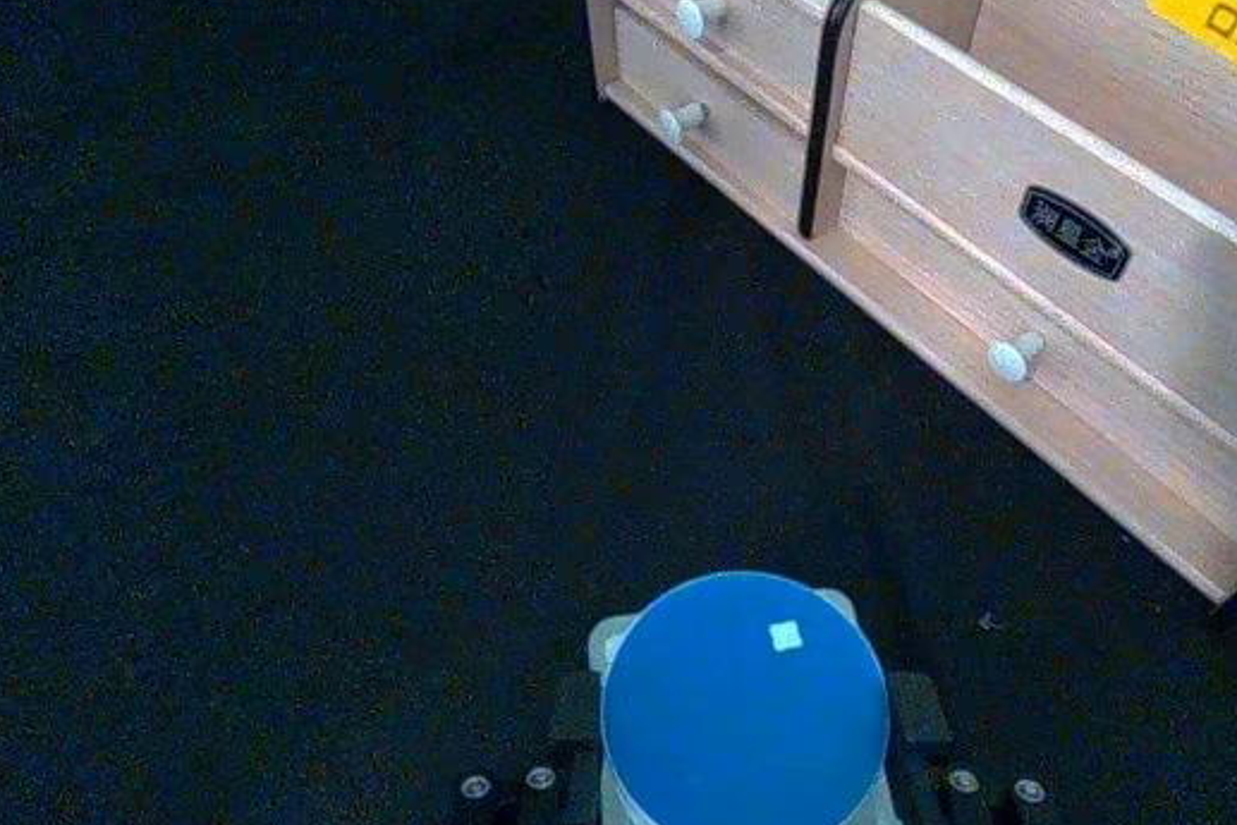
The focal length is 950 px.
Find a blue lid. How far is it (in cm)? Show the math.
Location: (742, 694)
Edge pixels: (643, 614), (848, 819)
Apparent size = sqrt((848 - 643)^2 + (819 - 614)^2) = 290 px
Physical size: about 4.5 cm
Depth = focal length * physical size / apparent size = 950 * 4.5 / 290 = 14.7 cm
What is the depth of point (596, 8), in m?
0.327
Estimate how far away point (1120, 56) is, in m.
0.253
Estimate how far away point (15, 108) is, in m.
0.351
